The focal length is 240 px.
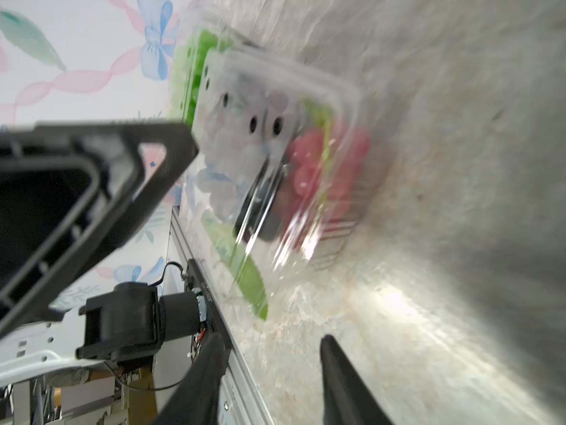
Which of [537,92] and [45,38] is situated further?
[45,38]

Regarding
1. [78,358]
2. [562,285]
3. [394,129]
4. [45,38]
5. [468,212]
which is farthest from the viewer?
[45,38]

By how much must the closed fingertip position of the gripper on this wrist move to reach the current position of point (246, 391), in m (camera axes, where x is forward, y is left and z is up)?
(0.179, 0.043, -0.142)

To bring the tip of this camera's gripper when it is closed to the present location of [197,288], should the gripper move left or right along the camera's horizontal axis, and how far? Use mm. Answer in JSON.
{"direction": "left", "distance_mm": 149}

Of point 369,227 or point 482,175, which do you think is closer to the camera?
point 482,175

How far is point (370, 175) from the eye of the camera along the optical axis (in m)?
0.147

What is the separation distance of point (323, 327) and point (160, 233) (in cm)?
62.7

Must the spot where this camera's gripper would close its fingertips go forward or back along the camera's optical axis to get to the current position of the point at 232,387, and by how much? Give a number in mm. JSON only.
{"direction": "back", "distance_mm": 31}

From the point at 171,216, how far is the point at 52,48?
392mm

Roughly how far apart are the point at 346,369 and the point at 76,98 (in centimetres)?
64.7

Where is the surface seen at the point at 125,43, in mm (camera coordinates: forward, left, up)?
(483, 322, 322)

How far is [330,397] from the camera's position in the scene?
0.270 ft

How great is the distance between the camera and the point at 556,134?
0.283 feet

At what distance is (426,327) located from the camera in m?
0.121

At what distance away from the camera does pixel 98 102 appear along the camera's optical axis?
497 millimetres

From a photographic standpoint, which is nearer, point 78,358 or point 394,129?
point 394,129

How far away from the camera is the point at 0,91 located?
0.419 metres

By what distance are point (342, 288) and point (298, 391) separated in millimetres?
102

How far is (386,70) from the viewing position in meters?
0.140

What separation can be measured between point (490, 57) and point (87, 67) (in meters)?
0.633

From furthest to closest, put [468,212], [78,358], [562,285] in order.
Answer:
[78,358] → [468,212] → [562,285]

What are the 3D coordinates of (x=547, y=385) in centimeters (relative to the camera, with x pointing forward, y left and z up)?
(8.7, -9.6, -5.8)

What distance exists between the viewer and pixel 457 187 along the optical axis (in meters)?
0.111

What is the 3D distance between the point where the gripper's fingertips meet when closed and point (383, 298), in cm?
7.4

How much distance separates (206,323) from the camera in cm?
37.7

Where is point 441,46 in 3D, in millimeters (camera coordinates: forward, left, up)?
(117, -78, 76)

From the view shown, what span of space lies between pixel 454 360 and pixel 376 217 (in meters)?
0.073
